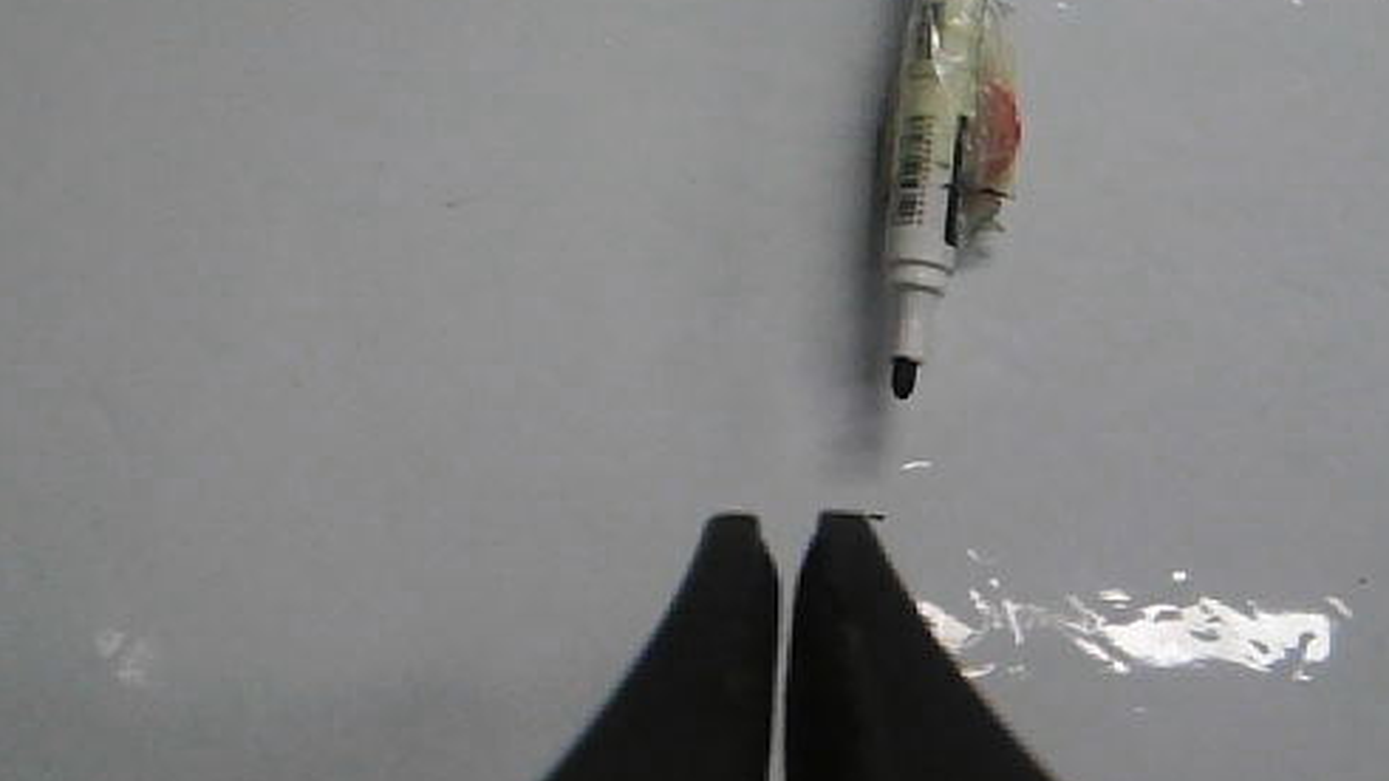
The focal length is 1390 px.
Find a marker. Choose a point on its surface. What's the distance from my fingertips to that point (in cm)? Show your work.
Where the fingertips would meet: pixel (783, 614), depth ≈ 11.6 cm
Marker: pixel (934, 91), depth ≈ 28.5 cm
Ahead = object depth − fingertip depth = 28.5 − 11.6 = 16.9 cm
Right of the fingertips ≈ 3.0 cm
Down from the fingertips ≈ -5.9 cm
Straight-line distance = √(ahead² + right² + down²) = √(16.9² + 3.0² + (-5.9)²) = 18.1 cm
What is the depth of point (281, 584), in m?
0.272
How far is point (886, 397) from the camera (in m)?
0.288
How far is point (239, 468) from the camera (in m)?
0.279
